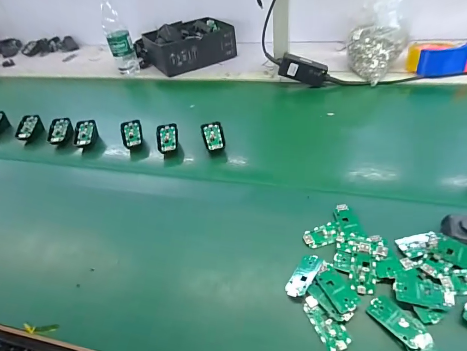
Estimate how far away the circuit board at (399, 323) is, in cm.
35.0
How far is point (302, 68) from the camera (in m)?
0.73
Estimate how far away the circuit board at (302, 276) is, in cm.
39.9
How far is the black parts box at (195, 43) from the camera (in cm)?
95.2
